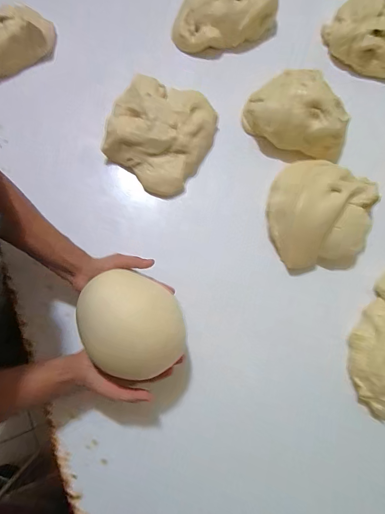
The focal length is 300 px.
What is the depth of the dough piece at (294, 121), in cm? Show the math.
Endpoints: (241, 117), (349, 117)
Actual size ≈ 20.2 cm
Size in the image = 349 − 241 = 108 px
Distance from the camera = focal length × actual size / size in the image = 300 × 20.2 / 108 = 56.1 cm
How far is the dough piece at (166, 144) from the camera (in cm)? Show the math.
Endpoints: (202, 93), (144, 190)
Actual size ≈ 21.0 cm
Size in the image = √((202 − 144)² + (190 − 93)²) = 113 px
Distance from the camera = focal length × actual size / size in the image = 300 × 21.0 / 113 = 55.8 cm
